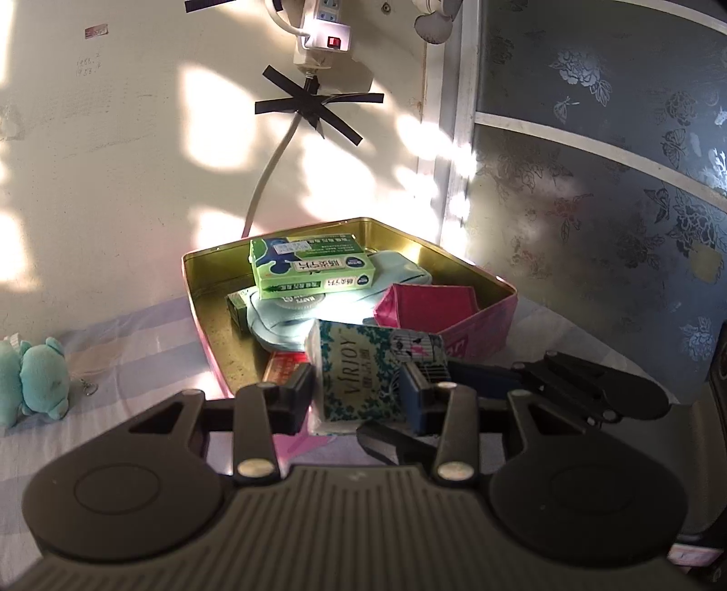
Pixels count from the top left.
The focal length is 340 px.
| the striped bedsheet at (136,346) z-depth | 352 millimetres |
| the magenta box at (425,307) depth value | 320 millimetres |
| measured distance the green box at (313,268) to the magenta box at (425,307) | 122 millimetres |
| closer: the green box at (313,268) or the tissue pack at (359,378) | The tissue pack |
